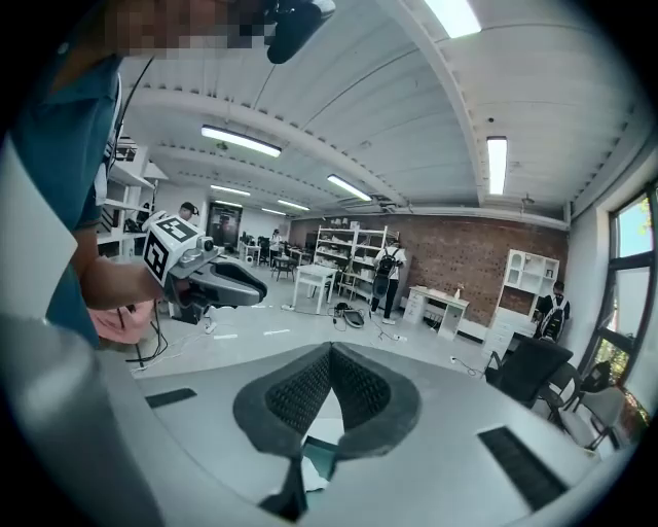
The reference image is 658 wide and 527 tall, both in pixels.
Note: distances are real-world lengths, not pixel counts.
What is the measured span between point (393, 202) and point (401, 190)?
22.82 inches

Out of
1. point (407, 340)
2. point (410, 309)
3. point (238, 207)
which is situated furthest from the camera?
point (238, 207)

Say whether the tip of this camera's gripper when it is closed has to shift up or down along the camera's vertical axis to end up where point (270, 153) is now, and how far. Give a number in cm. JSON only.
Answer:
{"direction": "up", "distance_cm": 209.5}

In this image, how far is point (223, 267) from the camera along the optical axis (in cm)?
23.7

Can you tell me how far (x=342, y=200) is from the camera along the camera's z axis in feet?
17.413

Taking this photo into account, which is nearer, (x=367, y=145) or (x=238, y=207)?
(x=367, y=145)

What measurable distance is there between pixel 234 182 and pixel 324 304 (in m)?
5.794

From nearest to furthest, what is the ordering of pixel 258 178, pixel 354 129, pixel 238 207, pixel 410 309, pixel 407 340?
pixel 354 129 < pixel 407 340 < pixel 410 309 < pixel 258 178 < pixel 238 207

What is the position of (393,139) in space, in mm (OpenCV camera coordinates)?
(1022, -2033, 1939)

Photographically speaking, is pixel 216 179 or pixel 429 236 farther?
pixel 216 179

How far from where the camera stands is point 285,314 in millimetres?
2930

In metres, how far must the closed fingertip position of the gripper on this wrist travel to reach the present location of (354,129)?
2.881

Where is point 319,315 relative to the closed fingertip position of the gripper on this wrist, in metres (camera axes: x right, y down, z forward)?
(-0.187, 0.939, 3.064)

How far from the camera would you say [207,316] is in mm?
2147

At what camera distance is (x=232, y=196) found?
6.474m

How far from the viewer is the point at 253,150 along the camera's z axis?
9.615 ft

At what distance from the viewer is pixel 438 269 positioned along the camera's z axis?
357.1cm

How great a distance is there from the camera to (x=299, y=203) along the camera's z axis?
6.841m

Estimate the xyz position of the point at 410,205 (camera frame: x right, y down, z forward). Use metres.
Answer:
(2.538, -1.938, 4.288)

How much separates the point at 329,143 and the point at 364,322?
138.38 inches

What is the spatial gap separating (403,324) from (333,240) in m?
3.970

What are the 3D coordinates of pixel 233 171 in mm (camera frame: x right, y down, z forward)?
(-3073, -3144, 4119)

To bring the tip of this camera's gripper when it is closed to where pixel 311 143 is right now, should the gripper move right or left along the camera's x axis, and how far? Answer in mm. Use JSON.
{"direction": "left", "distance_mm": 314}

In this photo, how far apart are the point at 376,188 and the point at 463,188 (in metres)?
2.062

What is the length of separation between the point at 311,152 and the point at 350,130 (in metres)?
1.082

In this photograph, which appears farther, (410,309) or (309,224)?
(309,224)

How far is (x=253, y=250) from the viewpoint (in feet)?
22.383
